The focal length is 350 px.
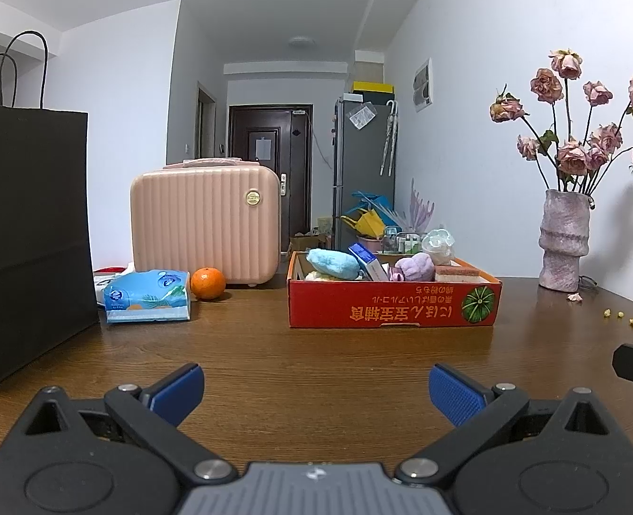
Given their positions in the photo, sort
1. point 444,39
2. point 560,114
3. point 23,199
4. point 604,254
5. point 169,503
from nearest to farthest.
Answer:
point 169,503 < point 23,199 < point 604,254 < point 560,114 < point 444,39

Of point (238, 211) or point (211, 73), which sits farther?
point (211, 73)

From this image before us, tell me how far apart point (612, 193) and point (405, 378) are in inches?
33.69

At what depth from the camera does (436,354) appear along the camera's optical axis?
416 mm

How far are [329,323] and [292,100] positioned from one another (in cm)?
474.7

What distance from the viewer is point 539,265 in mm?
1111

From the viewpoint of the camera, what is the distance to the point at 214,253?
0.67 m

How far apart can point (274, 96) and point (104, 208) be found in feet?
9.59

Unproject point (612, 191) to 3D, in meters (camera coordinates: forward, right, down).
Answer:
(0.705, 0.812, -0.196)

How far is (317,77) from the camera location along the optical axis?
4529mm

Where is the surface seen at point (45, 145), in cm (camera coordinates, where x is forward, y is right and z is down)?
(34.5, -35.3, -15.3)

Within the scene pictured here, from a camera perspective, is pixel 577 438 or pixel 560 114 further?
pixel 560 114

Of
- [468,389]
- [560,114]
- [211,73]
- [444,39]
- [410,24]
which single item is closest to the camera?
[468,389]

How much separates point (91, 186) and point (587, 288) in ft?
11.07

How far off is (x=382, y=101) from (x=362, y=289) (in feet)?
10.19

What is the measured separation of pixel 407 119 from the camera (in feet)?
9.06

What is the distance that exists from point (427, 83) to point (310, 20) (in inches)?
65.32

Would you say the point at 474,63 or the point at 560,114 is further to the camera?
the point at 474,63

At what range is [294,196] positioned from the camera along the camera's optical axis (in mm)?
4976

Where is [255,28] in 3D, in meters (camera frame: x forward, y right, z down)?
(3.176, -0.652, -2.456)

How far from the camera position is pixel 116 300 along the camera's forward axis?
1.519ft

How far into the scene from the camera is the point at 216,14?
277.4 cm

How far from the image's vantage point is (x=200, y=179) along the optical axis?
2.086 ft
